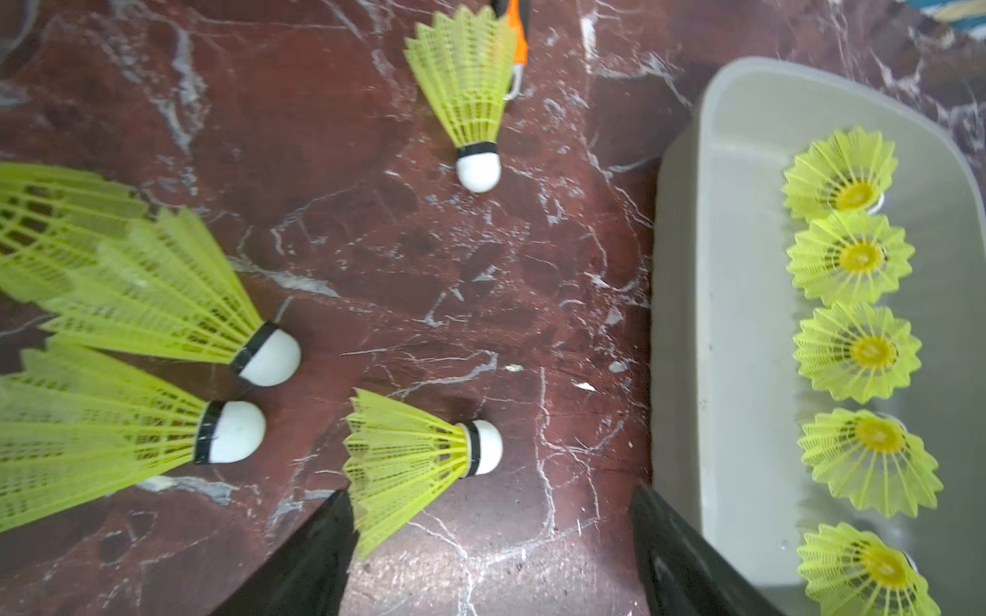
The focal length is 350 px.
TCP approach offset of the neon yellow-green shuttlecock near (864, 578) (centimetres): 6.9
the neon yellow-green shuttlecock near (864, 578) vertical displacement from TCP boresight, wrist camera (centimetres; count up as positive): -17.3
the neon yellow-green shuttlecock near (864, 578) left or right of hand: right
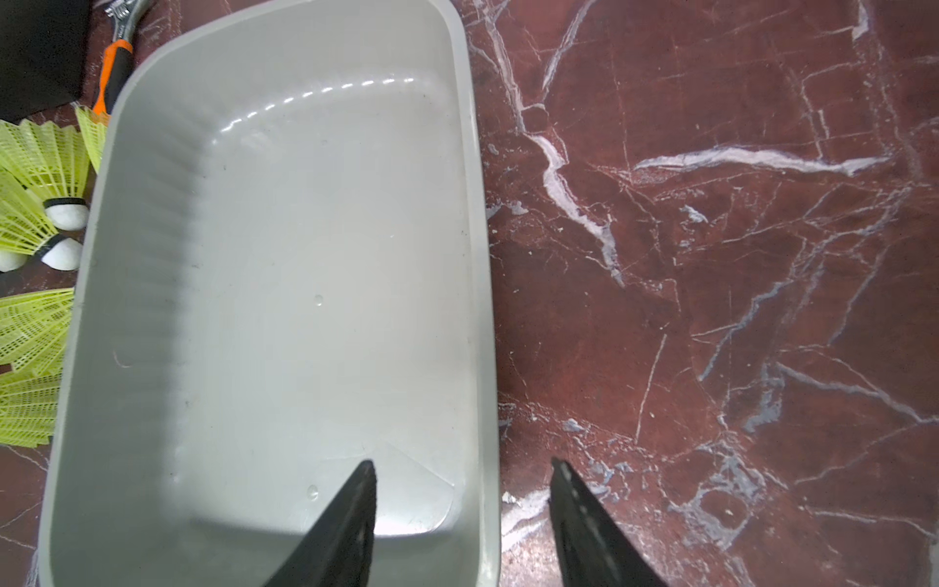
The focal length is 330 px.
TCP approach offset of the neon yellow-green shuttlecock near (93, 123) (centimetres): 26.3
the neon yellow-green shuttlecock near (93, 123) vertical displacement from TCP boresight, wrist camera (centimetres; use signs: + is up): 8.0
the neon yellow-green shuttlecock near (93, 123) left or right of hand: left
